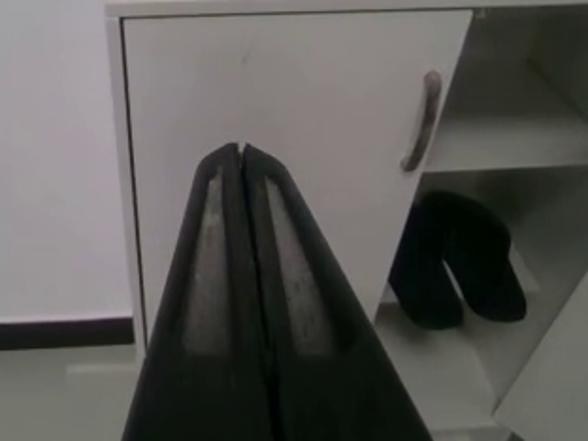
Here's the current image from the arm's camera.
How far is the shelf at <522, 138> from me, looking through this camera?
28 inches.
From the camera, how far is the spot at <217, 72>?
17 inches.
Measure how far the shelf at <522, 138> and the spot at <217, 72> are from each other.
16 inches.
Identify the one closer to the camera: the spot at <475, 347> or the spot at <340, 91>.
The spot at <340, 91>.
Q: distance between the spot at <294, 138> and the spot at <340, 91>?
2 inches.
